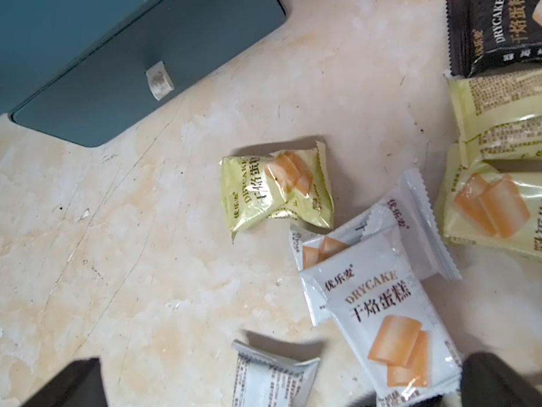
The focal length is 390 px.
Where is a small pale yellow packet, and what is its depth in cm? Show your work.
Position in the image: (276, 184)
Edges: (222, 200), (327, 184)
Size in the image = √((327 - 222)² + (200 - 184)²) = 106 px
Physical size ≈ 6.7 cm
Distance = focal length · physical size / size in the image = 390 · 6.7 / 106 = 24.7 cm
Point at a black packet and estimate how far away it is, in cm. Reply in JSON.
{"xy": [496, 36], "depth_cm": 21.1}
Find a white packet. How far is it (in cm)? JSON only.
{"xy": [272, 381], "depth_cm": 21.8}
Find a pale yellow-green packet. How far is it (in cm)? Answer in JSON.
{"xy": [527, 114], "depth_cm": 18.6}
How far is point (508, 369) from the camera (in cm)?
8.6
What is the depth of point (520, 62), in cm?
20.6
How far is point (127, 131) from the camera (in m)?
0.321
